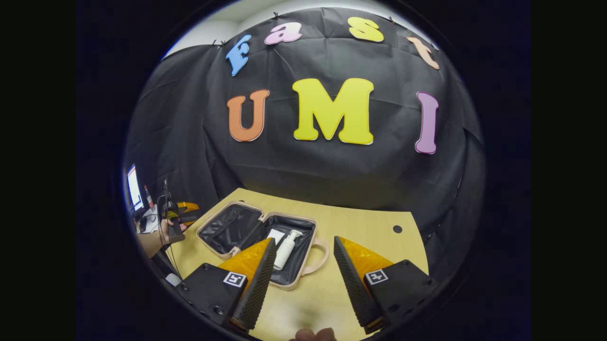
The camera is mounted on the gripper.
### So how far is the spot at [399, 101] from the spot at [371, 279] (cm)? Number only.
74.0

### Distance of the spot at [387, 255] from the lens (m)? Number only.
0.468

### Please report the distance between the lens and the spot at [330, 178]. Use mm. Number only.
761

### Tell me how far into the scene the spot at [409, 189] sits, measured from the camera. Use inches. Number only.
25.5

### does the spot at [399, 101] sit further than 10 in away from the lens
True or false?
true

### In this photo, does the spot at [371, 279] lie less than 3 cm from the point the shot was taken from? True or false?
false

